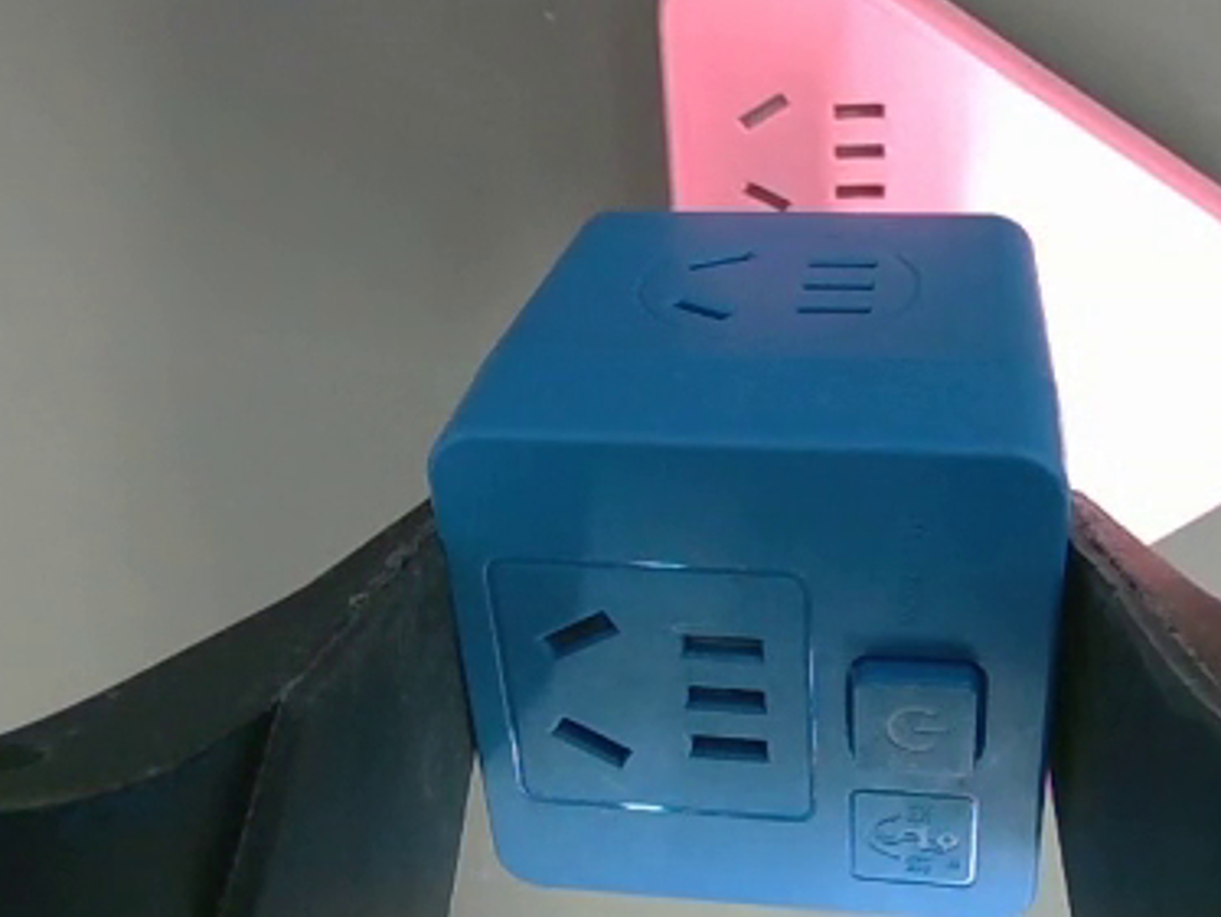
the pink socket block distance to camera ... 18.7 cm
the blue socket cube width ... 5.6 cm
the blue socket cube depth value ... 11.1 cm
